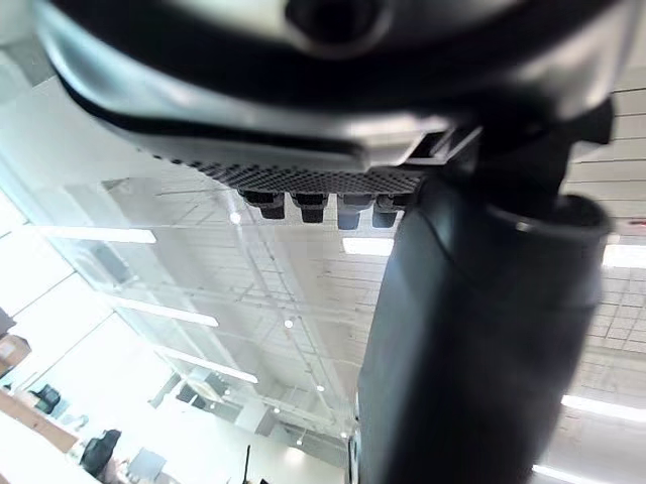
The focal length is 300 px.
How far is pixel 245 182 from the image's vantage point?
0.258 feet

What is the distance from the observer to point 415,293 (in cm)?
5.4

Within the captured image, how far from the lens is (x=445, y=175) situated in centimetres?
5.2

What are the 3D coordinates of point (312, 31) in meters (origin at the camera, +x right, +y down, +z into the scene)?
(-0.003, -0.029, 0.038)

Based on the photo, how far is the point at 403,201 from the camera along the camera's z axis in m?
0.111

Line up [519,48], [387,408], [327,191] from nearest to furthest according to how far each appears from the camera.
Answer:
[519,48] → [387,408] → [327,191]

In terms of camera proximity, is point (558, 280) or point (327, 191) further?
point (327, 191)

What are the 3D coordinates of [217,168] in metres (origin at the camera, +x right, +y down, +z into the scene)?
(-0.026, -0.020, 0.067)

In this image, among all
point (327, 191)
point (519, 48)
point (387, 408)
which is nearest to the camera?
point (519, 48)

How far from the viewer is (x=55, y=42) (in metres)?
0.039

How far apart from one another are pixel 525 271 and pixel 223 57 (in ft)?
0.169

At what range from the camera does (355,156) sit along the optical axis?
0.053 meters

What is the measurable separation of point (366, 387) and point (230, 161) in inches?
2.32

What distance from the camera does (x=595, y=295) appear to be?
0.141 ft

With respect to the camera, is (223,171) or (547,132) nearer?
(547,132)

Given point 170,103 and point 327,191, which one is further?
point 327,191

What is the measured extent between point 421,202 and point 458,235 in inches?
0.48

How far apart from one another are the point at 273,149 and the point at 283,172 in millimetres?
14

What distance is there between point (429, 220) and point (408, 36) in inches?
1.06

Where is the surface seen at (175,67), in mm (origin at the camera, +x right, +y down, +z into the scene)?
(-22, -26, 41)

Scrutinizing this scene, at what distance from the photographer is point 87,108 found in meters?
0.048

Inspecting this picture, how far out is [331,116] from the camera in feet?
0.149
